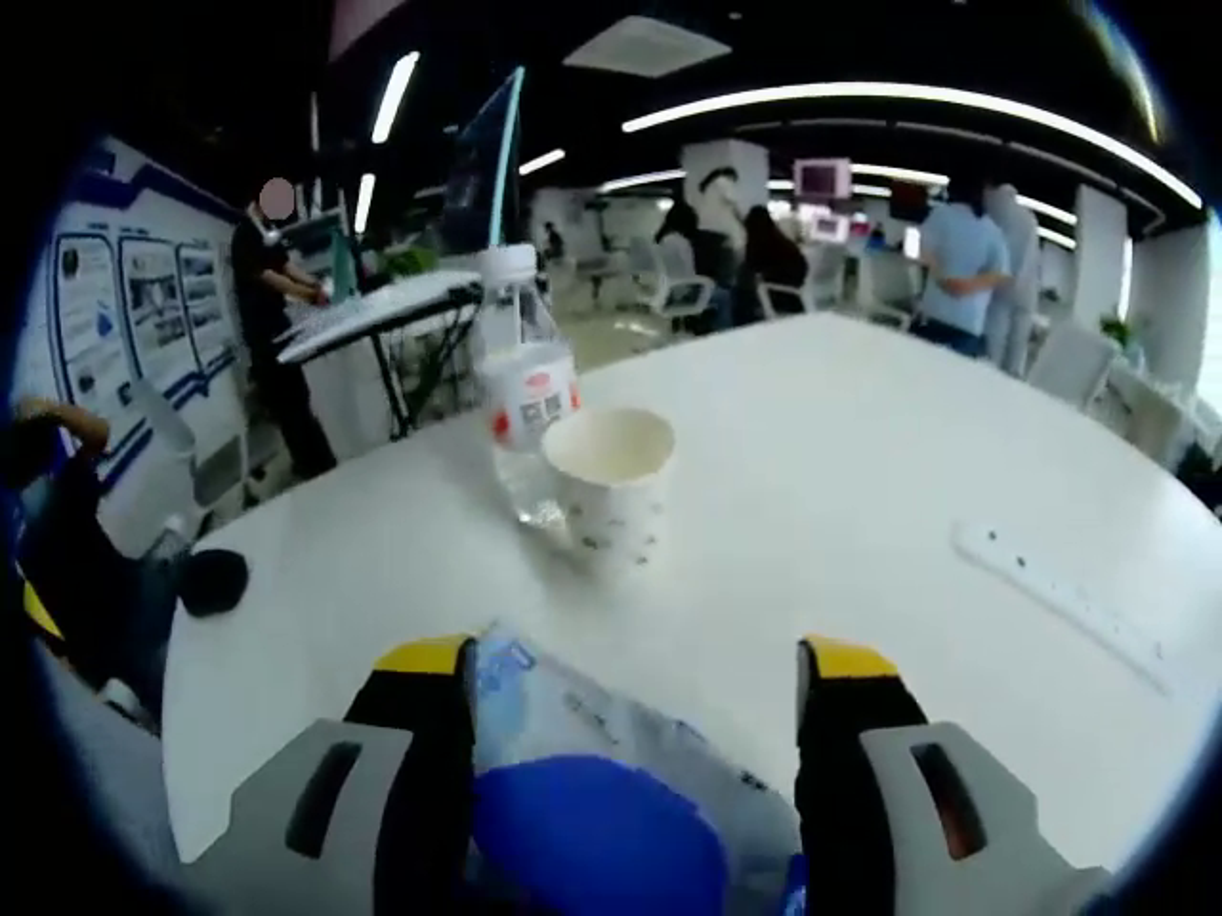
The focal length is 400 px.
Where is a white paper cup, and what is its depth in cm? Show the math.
Location: (608, 457)
Edges: (609, 409), (609, 571)
Size in pixels = 571 - 409 = 162 px
True size: about 9.0 cm
Depth = focal length * true size / size in pixels = 400 * 9.0 / 162 = 22.2 cm
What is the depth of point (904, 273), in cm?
218.6
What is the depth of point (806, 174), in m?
2.410
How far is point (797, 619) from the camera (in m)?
0.194
